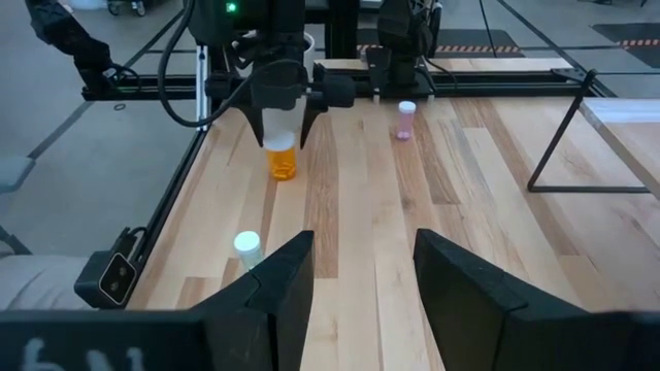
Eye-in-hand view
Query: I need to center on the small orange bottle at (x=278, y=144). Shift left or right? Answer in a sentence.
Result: The side of the gripper that the small orange bottle at (x=278, y=144) is on is the left.
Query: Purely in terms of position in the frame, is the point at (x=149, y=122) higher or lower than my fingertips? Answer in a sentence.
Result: In the frame, the point at (x=149, y=122) appears higher than the fingertips.
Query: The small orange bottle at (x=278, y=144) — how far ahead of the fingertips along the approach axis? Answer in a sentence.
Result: Moving straight along its axis, the tool tip reaches the level of the small orange bottle at (x=278, y=144) after 35.0 centimeters.
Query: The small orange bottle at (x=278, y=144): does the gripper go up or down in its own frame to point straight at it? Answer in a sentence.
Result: For pointing at the small orange bottle at (x=278, y=144), the required vertical shift in the gripper's own frame is down.
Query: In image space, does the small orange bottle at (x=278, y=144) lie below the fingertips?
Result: No.
